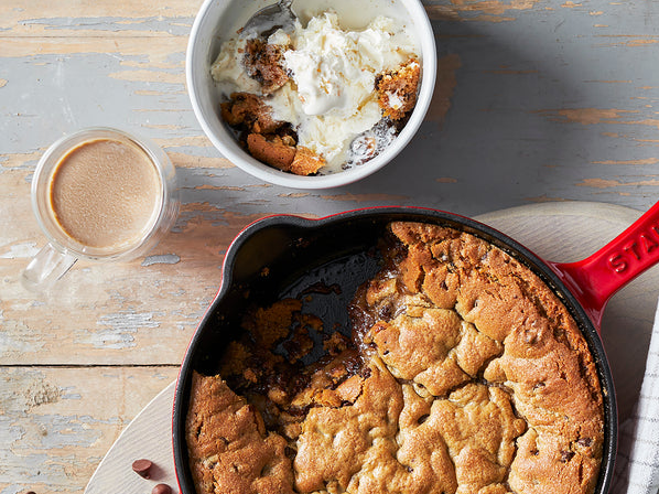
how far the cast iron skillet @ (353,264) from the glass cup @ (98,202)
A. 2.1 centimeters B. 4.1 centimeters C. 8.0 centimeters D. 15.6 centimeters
D
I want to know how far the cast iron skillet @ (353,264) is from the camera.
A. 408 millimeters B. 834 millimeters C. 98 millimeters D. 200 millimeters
B
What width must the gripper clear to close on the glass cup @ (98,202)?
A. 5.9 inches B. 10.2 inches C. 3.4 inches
C
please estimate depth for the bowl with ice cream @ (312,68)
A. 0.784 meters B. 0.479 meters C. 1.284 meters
A
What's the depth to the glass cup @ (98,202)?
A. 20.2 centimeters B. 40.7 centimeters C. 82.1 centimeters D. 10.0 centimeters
C
